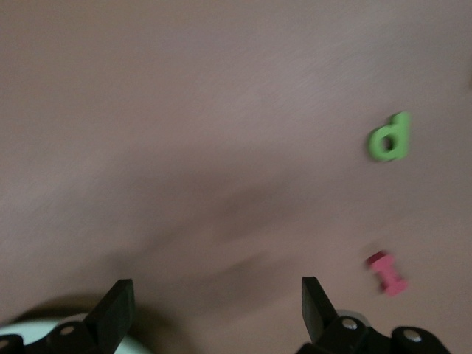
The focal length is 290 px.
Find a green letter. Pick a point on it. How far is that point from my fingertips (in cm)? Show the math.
Where the fingertips would meet: at (218, 282), depth ≈ 16.4 cm
Green letter: at (397, 130), depth ≈ 19.9 cm
Forward = object depth − fingertip depth = 19.9 − 16.4 = 3.5 cm
Right of the fingertips ≈ 12.3 cm
Down from the fingertips ≈ -9.3 cm
Distance = √(forward² + right² + down²) = √(3.5² + 12.3² + (-9.3)²) = 15.8 cm
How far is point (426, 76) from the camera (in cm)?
19.9
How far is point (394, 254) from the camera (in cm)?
21.8
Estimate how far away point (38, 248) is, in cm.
21.6
